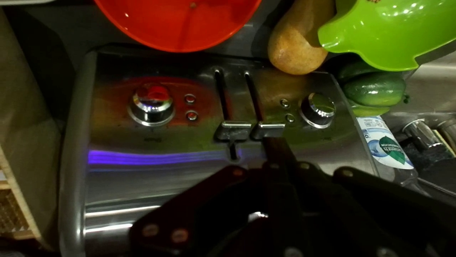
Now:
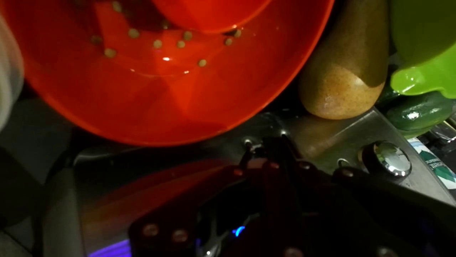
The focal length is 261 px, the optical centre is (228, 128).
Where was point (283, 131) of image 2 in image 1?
[246, 72]
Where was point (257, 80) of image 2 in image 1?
[224, 20]
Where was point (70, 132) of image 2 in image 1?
[100, 39]
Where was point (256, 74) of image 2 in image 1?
[225, 16]
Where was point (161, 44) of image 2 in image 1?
out of view
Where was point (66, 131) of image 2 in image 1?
[98, 38]
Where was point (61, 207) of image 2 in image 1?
[84, 71]
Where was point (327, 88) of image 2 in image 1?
[281, 42]
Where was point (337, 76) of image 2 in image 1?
[289, 34]
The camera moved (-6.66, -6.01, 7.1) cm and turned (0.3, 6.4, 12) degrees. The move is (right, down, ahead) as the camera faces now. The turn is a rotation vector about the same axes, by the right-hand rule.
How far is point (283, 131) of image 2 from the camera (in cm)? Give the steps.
Match in image 1: (246, 72)
Lens distortion: small
Corrected for the turn = (246, 72) rotated by (-0.3, -6.4, -12) degrees = (205, 74)
Disparity in x = 205 - 283 = -78 px
Pixels from centre = 205 - 228 = -23 px
Depth = (focal length * move right - pixels from centre * move ahead) / disparity = (261 * (-6.66) - (-23) * 7.1) / (-78) = (-1738.26 - (-163.3)) / (-78) = -1574.96 / (-78) = 20.2 cm
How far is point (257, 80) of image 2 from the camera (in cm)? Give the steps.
Match in image 1: (224, 20)
Lens distortion: small
Corrected for the turn = (224, 20) rotated by (-0.3, -6.4, -12) degrees = (172, 27)
Disparity in x = 172 - 257 = -85 px
Pixels from centre = 172 - 228 = -56 px
Depth = (focal length * move right - pixels from centre * move ahead) / disparity = (261 * (-6.66) - (-56) * 7.1) / (-85) = (-1738.26 - (-397.6)) / (-85) = -1340.66 / (-85) = 15.8 cm
